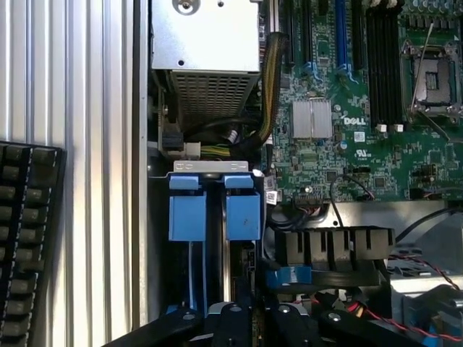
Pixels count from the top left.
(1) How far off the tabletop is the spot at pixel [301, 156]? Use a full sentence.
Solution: Measured up from the tabletop, the spot at pixel [301, 156] is at 3.2 centimeters.
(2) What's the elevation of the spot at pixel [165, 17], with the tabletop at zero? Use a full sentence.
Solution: Measured up from the tabletop, the spot at pixel [165, 17] is at 17.1 centimeters.
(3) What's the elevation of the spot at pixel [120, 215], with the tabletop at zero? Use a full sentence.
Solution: Relative to the tabletop, the height of the spot at pixel [120, 215] is 0.0 centimeters.
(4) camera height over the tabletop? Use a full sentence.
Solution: The lens's height over the tabletop is 33.0 centimeters.
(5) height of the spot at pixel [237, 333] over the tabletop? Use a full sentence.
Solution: The spot at pixel [237, 333] is 24.0 centimeters above the tabletop.
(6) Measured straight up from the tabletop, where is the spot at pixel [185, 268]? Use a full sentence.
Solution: The spot at pixel [185, 268] is 13.3 centimeters above the tabletop.
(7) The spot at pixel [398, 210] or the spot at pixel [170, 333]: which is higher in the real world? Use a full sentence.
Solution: The one that's higher is the spot at pixel [170, 333].
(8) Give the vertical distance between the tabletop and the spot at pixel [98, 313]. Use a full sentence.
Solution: Relative to the tabletop, the height of the spot at pixel [98, 313] is 0.0 centimeters.
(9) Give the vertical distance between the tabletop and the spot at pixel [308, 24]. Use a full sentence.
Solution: Measured up from the tabletop, the spot at pixel [308, 24] is at 3.8 centimeters.
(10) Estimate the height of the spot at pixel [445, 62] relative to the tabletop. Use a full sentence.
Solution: Relative to the tabletop, the height of the spot at pixel [445, 62] is 3.8 centimeters.
